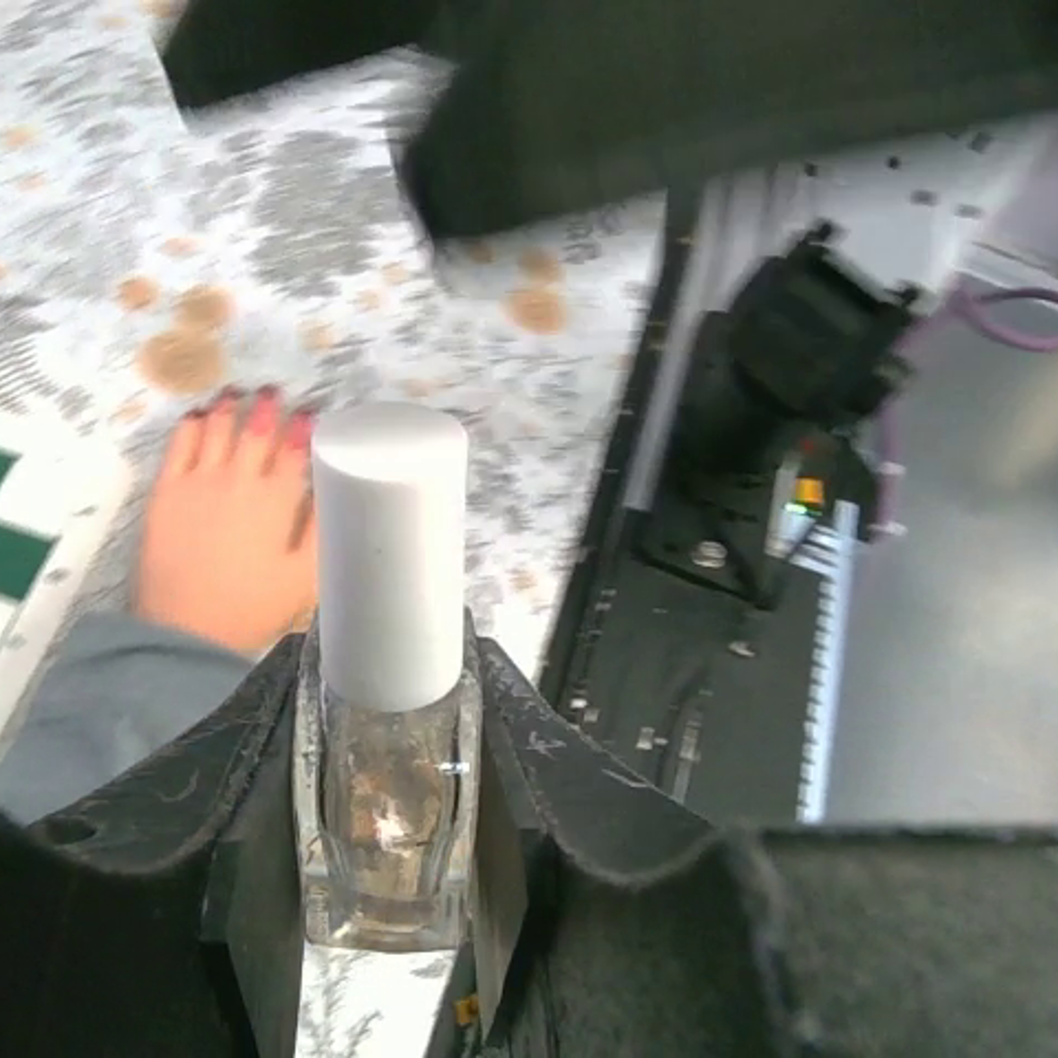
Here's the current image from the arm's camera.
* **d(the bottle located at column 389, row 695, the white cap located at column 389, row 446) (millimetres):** 28
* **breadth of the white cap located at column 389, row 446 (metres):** 0.015
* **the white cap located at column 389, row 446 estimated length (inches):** 1.3
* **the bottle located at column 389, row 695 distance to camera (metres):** 0.102
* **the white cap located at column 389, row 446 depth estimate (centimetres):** 9.0
